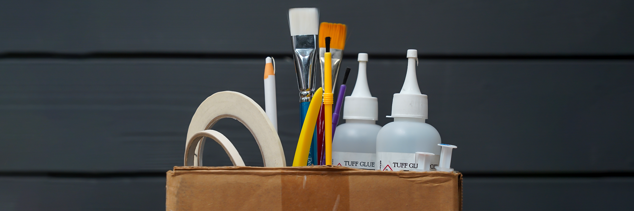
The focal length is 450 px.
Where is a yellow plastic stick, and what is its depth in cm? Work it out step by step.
Pixel: (328, 106)
Edges: (327, 52), (328, 163)
Size in the image = √((328 − 327)² + (163 − 52)²) = 111 px
Physical size ≈ 8.2 cm
Depth = focal length × physical size / size in the image = 450 × 8.2 / 111 = 33.2 cm
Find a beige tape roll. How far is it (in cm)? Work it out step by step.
Pixel: (241, 114)
Edges: (196, 109), (281, 143)
Size in the image = √((281 − 196)² + (143 − 109)²) = 92 px
Physical size ≈ 6.9 cm
Depth = focal length × physical size / size in the image = 450 × 6.9 / 92 = 33.8 cm
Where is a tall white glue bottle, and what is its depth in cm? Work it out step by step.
Pixel: (408, 127)
Edges: (402, 168), (416, 52)
Size in the image = √((416 − 402)² + (168 − 52)²) = 117 px
Physical size ≈ 9.6 cm
Depth = focal length × physical size / size in the image = 450 × 9.6 / 117 = 36.9 cm
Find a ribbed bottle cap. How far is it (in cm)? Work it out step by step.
Pixel: (410, 93)
Edges: (409, 116), (413, 49)
Size in the image = √((413 − 409)² + (116 − 49)²) = 67 px
Physical size ≈ 5.6 cm
Depth = focal length × physical size / size in the image = 450 × 5.6 / 67 = 37.6 cm
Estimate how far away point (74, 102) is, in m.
0.51
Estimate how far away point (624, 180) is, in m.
0.51
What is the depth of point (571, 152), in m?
0.51
